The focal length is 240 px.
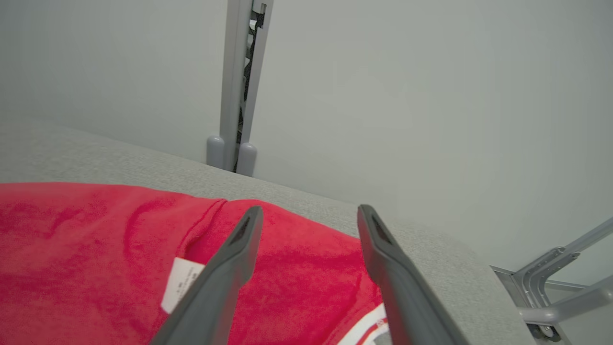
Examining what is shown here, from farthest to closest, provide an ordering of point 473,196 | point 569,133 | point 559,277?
1. point 559,277
2. point 473,196
3. point 569,133

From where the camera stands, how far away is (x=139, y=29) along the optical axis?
1.246ft

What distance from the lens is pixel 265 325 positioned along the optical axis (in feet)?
0.531

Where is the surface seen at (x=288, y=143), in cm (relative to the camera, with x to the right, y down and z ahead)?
(-3.7, -6.1, 51.0)

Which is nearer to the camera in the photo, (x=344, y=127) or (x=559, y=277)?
(x=344, y=127)

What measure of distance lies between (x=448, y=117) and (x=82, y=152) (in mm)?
546

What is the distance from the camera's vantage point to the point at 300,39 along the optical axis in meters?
0.385

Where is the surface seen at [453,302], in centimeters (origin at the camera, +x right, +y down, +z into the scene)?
(14.9, 13.1, 23.2)

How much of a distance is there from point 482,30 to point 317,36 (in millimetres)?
255

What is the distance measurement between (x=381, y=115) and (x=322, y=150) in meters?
0.141

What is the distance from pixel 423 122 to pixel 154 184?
0.450 metres

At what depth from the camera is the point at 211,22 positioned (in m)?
0.373

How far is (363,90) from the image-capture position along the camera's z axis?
1.398 ft

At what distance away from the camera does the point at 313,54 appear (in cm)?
39.7

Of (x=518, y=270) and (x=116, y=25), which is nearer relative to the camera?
(x=116, y=25)

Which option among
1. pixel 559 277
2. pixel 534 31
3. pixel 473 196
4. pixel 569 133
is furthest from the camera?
pixel 559 277

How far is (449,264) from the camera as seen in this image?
277mm

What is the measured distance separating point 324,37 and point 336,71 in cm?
5.7

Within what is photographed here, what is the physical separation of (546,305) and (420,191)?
0.586m

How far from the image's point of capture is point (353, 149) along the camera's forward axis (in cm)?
50.5

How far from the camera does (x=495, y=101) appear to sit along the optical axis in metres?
0.416

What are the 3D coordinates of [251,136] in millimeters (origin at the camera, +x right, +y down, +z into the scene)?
(-117, -76, 511)

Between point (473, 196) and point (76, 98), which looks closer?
point (76, 98)
